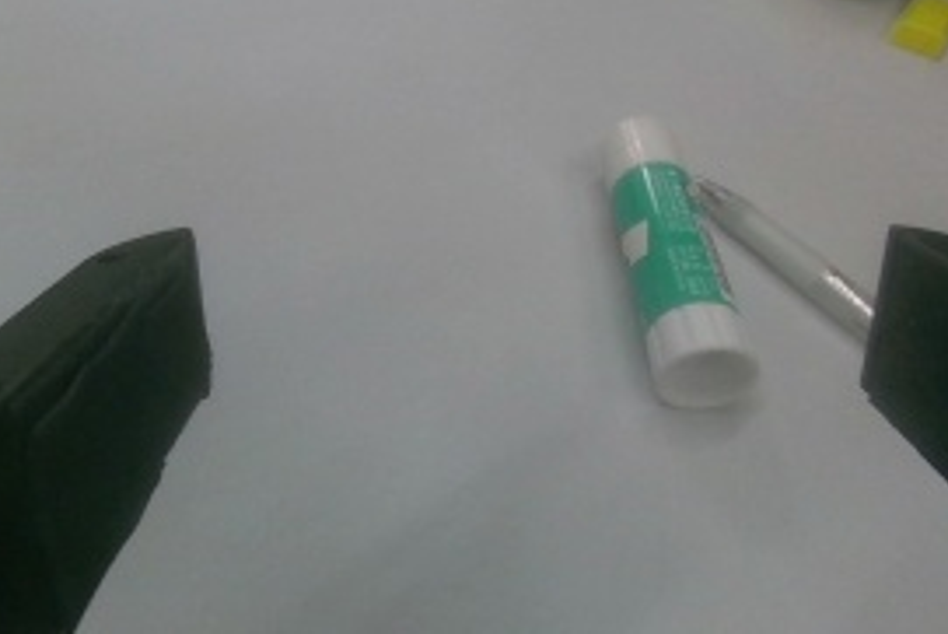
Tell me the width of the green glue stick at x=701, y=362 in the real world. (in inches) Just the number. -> 0.9
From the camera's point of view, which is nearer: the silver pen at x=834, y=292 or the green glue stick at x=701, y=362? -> green glue stick
